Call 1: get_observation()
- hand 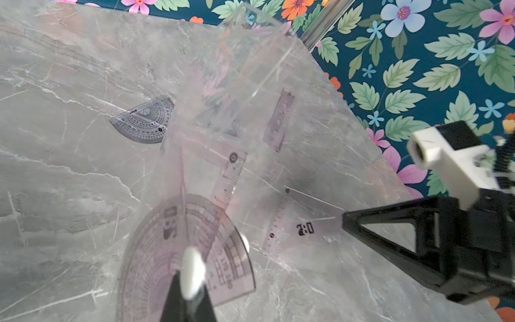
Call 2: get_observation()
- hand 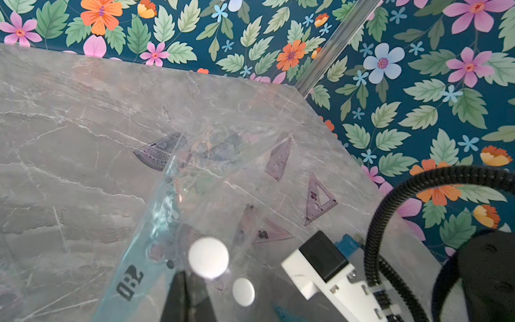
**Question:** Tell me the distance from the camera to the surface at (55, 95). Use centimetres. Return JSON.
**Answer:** {"value_cm": 35.0}

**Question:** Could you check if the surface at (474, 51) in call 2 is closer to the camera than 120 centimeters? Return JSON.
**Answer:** {"value": true}

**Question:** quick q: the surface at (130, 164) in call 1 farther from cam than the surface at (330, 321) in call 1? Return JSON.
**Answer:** {"value": false}

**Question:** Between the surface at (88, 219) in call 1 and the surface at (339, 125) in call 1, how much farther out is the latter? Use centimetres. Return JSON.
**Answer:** {"value_cm": 35.4}

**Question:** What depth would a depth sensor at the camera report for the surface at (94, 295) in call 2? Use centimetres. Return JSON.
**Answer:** {"value_cm": 25.3}

